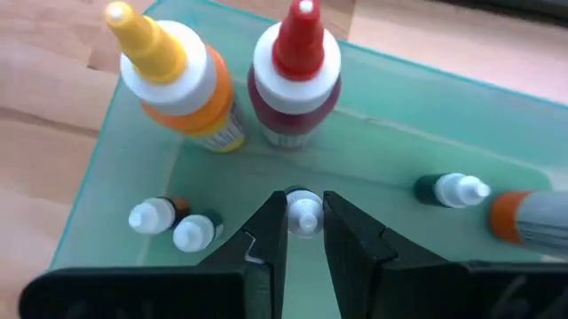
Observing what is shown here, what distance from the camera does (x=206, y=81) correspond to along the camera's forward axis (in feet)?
0.304

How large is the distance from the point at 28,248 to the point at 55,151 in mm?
61

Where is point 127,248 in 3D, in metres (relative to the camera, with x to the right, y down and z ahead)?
(-0.096, 0.055, 0.175)

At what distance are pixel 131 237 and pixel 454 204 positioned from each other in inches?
7.24

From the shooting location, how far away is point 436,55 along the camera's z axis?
0.625 ft

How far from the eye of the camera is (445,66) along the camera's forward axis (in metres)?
0.190

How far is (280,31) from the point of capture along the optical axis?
0.252 feet

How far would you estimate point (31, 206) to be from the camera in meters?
0.177

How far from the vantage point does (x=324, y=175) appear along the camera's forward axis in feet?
0.594

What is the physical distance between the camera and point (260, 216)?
0.083 m

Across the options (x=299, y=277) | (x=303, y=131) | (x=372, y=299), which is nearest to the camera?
(x=372, y=299)

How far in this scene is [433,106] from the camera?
0.186m

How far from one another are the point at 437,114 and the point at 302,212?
0.134m

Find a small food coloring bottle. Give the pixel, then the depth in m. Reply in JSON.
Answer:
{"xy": [304, 213], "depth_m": 0.101}

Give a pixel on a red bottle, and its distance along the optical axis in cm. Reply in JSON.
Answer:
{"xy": [293, 75], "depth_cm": 8.5}

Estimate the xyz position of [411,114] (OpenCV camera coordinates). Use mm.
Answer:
(82, -29, 185)

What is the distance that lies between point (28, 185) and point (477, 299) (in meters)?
0.233

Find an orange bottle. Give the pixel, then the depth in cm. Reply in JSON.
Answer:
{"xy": [177, 80], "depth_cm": 8.6}

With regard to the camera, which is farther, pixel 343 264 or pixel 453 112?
pixel 453 112

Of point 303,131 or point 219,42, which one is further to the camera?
point 219,42
